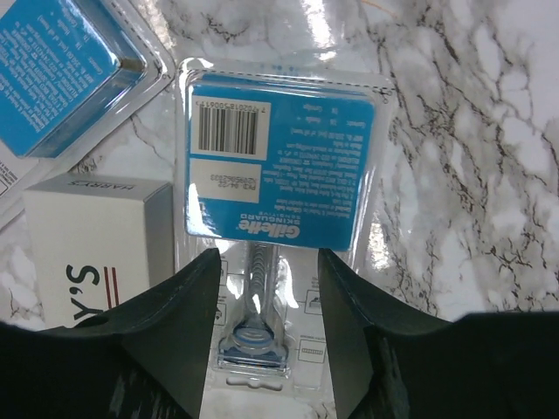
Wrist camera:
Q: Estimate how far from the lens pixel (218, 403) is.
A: About 23.0 centimetres
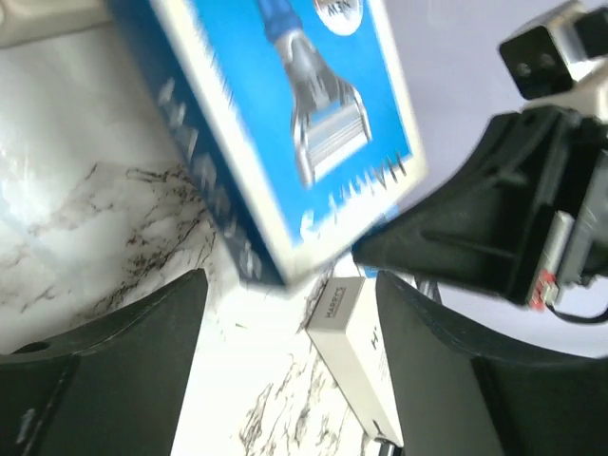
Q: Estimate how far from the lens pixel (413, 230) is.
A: About 19.3 centimetres
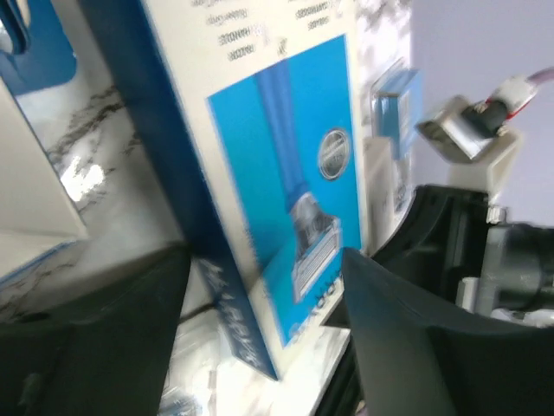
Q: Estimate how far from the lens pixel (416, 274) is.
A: About 22.2 centimetres
